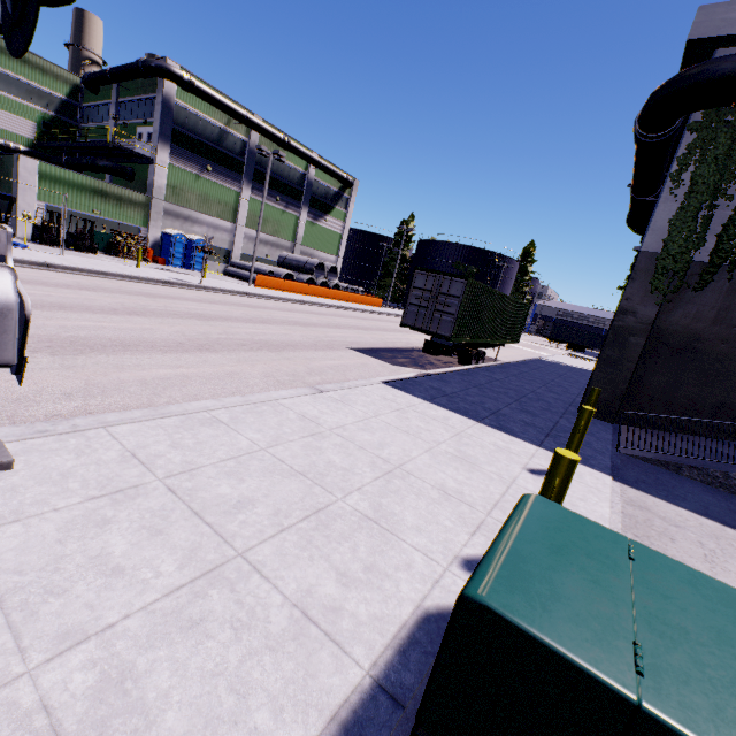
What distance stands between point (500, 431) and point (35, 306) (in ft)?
38.6

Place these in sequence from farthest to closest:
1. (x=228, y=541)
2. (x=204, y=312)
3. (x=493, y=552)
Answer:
(x=204, y=312), (x=228, y=541), (x=493, y=552)

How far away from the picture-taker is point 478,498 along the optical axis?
464 cm

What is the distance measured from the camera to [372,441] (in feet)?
18.3

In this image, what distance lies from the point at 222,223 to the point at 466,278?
30.1 m

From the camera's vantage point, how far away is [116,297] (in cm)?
1318

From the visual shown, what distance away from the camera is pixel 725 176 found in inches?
365

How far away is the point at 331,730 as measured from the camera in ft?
6.24

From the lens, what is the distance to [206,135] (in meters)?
31.8

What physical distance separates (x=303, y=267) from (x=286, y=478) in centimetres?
3661

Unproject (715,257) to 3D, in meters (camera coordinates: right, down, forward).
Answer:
(9.26, -2.95, 9.80)

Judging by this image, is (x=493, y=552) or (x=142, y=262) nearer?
(x=493, y=552)

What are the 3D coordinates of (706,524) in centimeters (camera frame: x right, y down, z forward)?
(516, 239, 561)

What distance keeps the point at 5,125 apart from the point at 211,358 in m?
43.3

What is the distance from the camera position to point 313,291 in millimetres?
34812

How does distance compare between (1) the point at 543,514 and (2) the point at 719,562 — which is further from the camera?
(2) the point at 719,562

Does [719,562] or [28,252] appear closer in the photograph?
[719,562]

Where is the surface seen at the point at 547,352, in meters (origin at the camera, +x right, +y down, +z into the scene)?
(20.59, -1.78, 42.09)

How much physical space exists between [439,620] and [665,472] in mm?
7590

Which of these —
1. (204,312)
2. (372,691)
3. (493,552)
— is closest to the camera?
(493,552)

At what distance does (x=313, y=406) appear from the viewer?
6.42 meters

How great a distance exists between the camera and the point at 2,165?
83.8 feet

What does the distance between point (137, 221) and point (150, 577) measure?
113 feet
